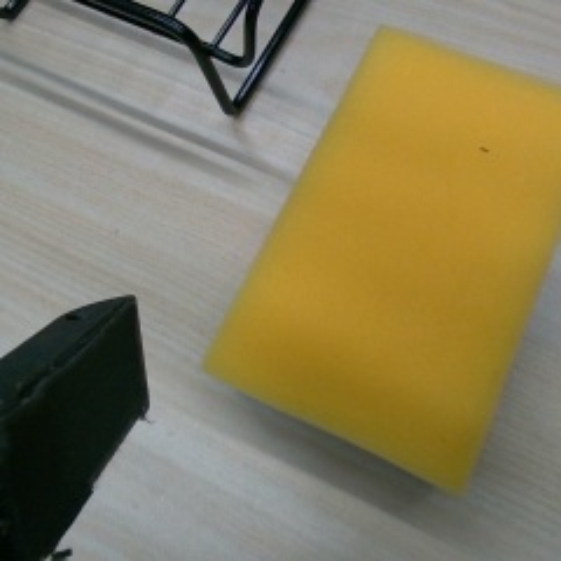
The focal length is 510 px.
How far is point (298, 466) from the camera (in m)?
0.15
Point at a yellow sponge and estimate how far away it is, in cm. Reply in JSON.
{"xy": [412, 248], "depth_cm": 13.7}
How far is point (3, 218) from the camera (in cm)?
17.8
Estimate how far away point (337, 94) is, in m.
0.18
